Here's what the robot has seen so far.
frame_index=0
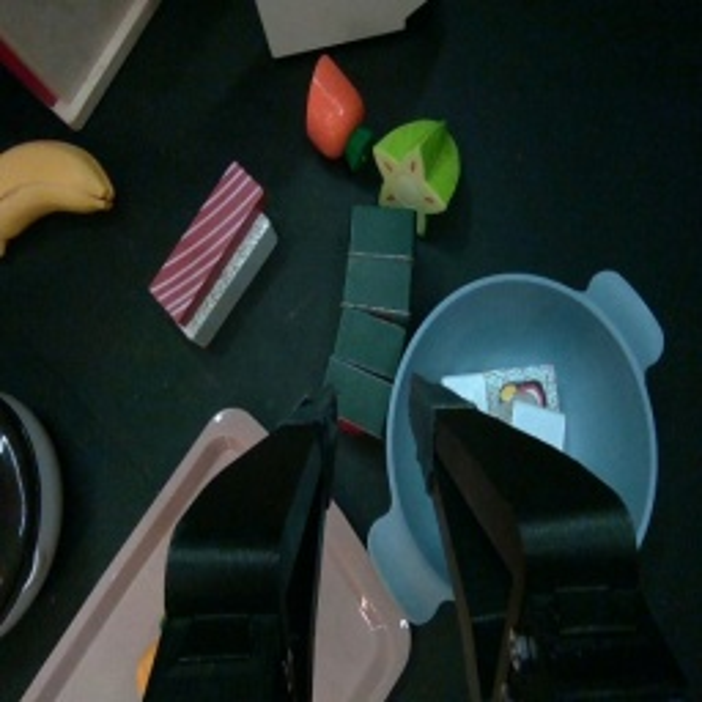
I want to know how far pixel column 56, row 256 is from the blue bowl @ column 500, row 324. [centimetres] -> About 28.0cm.
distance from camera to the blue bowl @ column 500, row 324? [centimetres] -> About 22.1cm.
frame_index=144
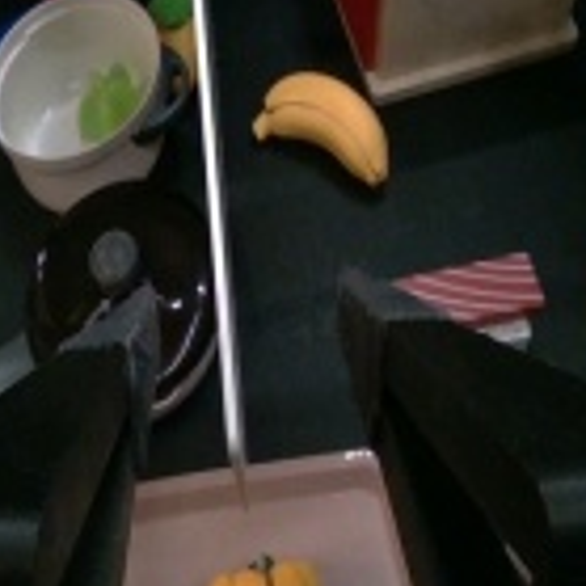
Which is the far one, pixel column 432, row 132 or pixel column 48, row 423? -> Pixel column 432, row 132.
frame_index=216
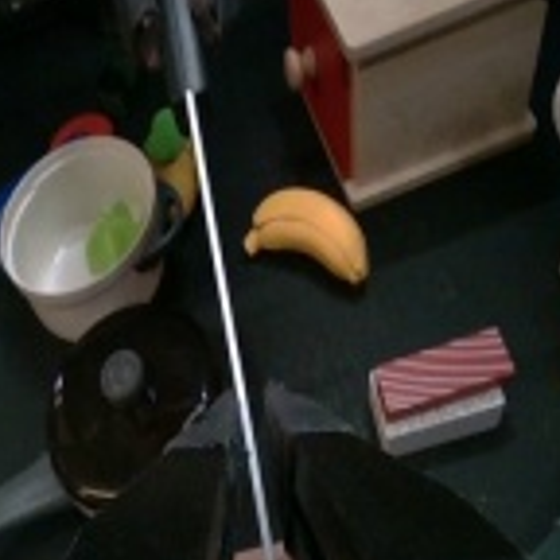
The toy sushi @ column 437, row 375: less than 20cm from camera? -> No.
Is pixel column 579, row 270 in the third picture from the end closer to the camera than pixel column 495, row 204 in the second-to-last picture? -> Yes.
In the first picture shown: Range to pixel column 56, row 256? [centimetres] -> About 28.1cm.
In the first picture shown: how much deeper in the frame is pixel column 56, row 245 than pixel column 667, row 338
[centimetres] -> About 4.9cm.
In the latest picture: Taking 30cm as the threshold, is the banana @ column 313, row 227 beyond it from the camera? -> Yes.
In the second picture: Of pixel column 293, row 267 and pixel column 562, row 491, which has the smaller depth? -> Pixel column 562, row 491.
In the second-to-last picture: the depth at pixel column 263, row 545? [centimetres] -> About 32.8cm.
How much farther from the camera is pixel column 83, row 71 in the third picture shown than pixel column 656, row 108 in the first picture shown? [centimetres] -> 36.0cm.
